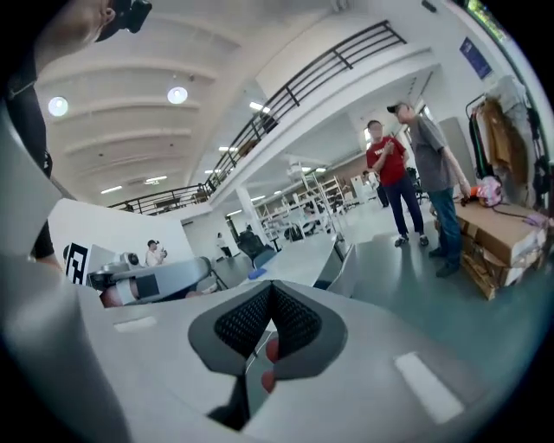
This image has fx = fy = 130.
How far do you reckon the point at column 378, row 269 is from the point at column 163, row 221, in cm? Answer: 451.1 centimetres
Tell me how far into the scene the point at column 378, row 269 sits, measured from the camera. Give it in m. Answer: 1.299 metres
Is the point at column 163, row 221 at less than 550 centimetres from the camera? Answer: Yes
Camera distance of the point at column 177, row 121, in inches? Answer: 142.5 inches
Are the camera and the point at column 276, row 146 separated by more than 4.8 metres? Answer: No
